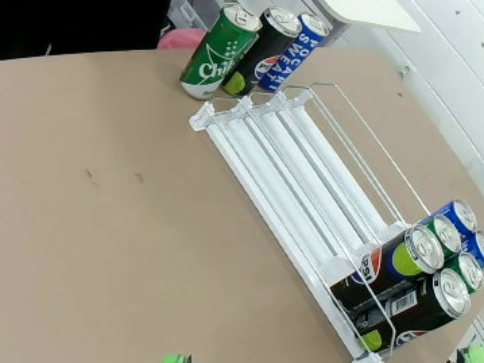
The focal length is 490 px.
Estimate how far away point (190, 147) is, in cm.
58.0
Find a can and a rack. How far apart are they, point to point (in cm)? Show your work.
Can: pixel (232, 35), depth ≈ 55.2 cm
Rack: pixel (316, 190), depth ≈ 66.7 cm
Gap in the image plane ≈ 21.1 cm
Depth gap = 66.7 − 55.2 = 11.5 cm
Straight-line distance = √(gap in the image plane² + depth gap²) = √(21.1² + 11.5²) = 24.0 cm
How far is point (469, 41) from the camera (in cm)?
180.2
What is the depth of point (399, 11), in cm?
149.4
